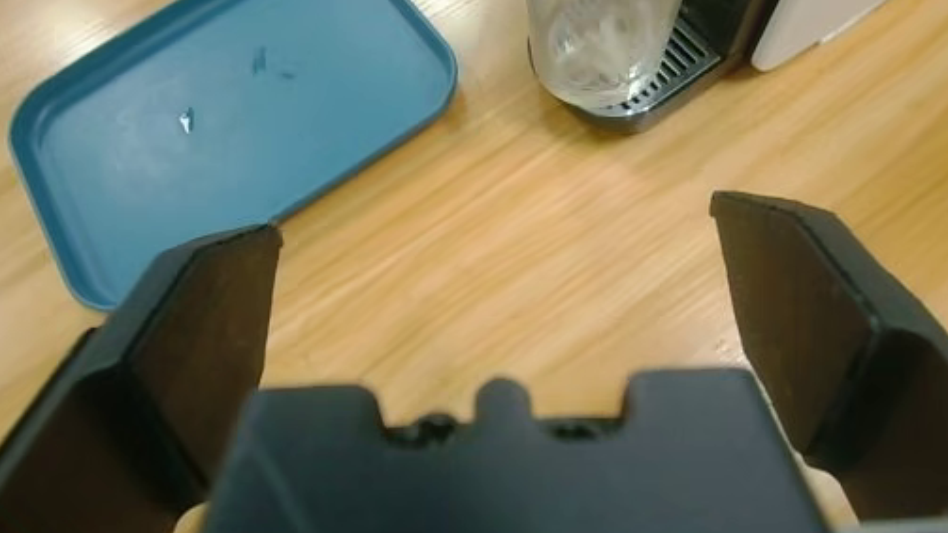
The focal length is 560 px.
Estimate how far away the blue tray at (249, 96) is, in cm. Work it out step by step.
Physical size ~ 24.0 cm
Edge pixels: (41, 220), (411, 2)
Size in pixels = sqrt((411 - 41)**2 + (220 - 2)**2) = 429 px
Distance = focal length * physical size / size in pixels = 560 * 24.0 / 429 = 31.3 cm
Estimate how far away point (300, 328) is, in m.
0.279
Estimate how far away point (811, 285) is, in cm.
8.7
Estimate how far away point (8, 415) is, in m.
0.278
